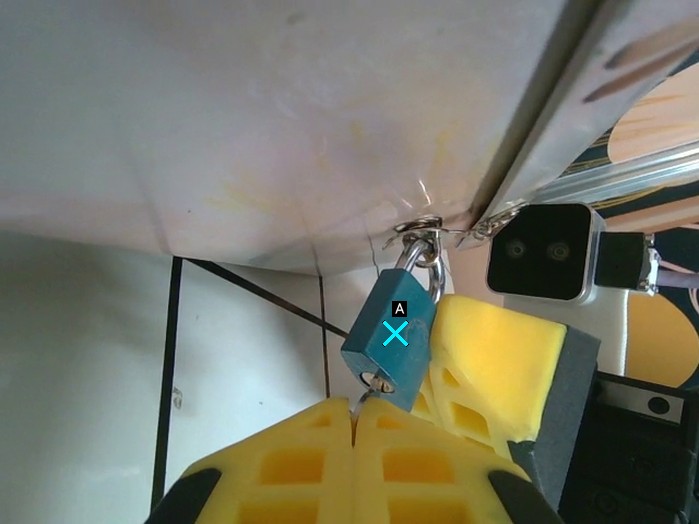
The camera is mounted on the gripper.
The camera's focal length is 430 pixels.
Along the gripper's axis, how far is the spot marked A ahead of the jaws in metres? 0.011m
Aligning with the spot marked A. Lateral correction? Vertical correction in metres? 0.009m right, 0.015m up
